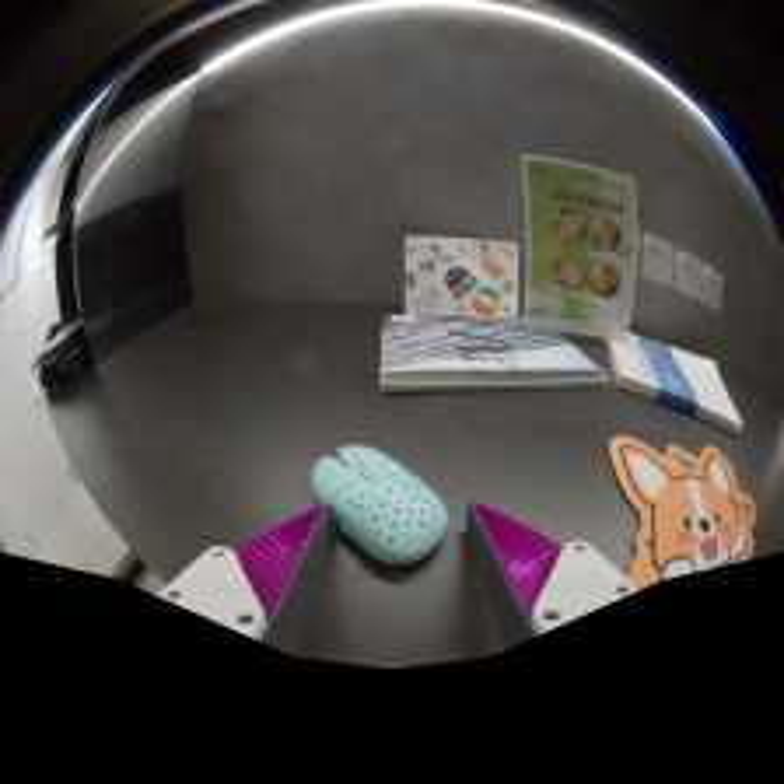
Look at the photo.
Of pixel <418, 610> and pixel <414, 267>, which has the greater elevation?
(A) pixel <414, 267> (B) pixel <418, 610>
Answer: A
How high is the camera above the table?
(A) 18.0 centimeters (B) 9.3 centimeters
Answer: A
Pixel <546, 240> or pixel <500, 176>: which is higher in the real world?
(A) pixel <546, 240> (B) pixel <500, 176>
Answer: B
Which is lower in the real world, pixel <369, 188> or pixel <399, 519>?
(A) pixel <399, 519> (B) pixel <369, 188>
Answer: A
